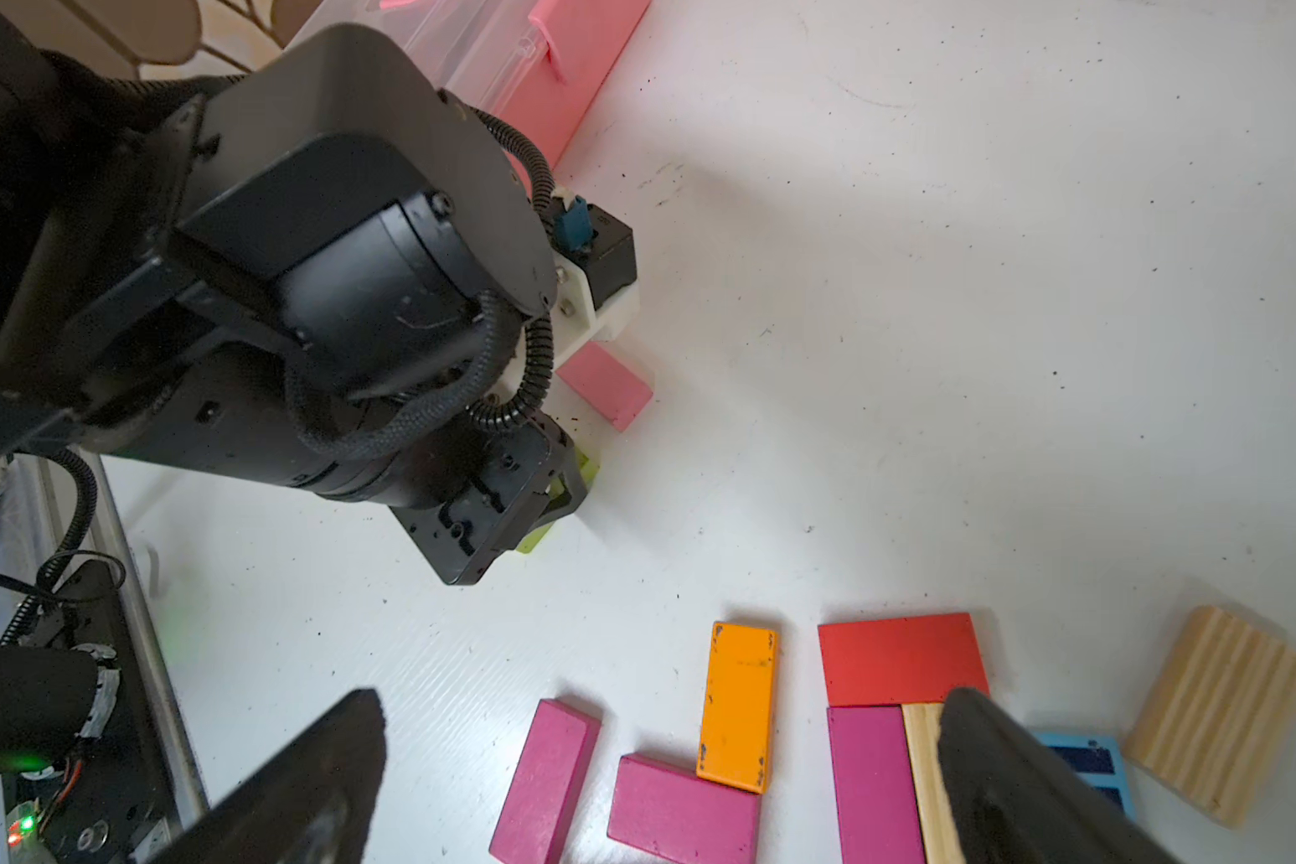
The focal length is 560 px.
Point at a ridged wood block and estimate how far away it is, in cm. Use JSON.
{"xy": [1217, 713], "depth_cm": 19.4}
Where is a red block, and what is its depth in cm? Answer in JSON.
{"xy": [897, 657], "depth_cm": 22.8}
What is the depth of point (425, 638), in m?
0.31
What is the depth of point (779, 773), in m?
0.24
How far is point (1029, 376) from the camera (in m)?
0.27
